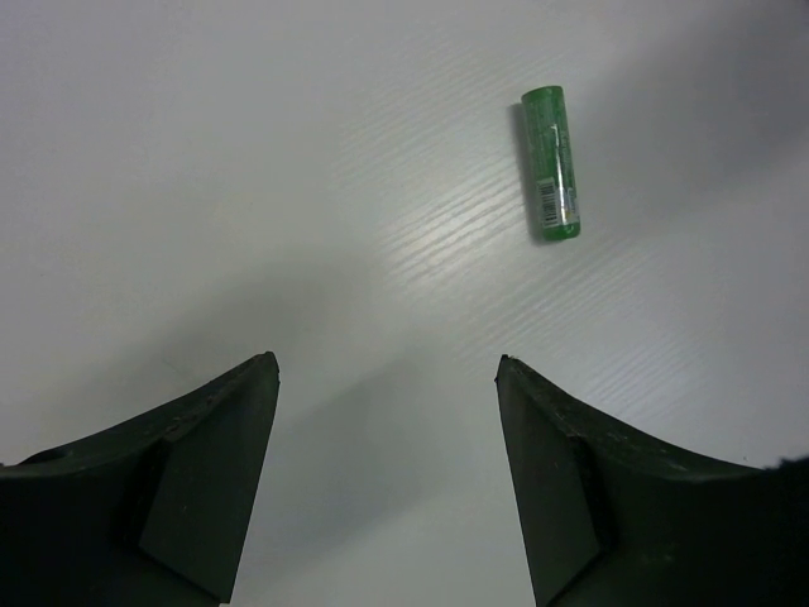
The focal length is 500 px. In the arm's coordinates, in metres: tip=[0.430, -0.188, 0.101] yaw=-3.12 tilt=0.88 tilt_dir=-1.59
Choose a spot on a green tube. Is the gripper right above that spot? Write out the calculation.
Green tube: at (544, 104)
Where the gripper would land: (384, 344)
Offset right in the picture: about 0.071 m
Offset up in the picture: about 0.107 m
Picture right, in the arm's axes = (cos(yaw), sin(yaw)) = (cos(-3.12), sin(-3.12)) = (-1.000, -0.022)
Picture up, in the arm's axes = (-sin(yaw), cos(yaw)) = (0.022, -1.000)
Move = offset right * picture right + offset up * picture up = 0.071 * (-1.000, -0.022) + 0.107 * (0.022, -1.000) = (-0.069, -0.109) m
New position = tip + move = (0.430, -0.188) + (-0.069, -0.109) = (0.361, -0.297) m
Length of the move = sqrt((-0.069)^2 + (-0.109)^2) = 0.129 m
Lined up (within 0.02 m)? 0.129 >= 0.02, so no
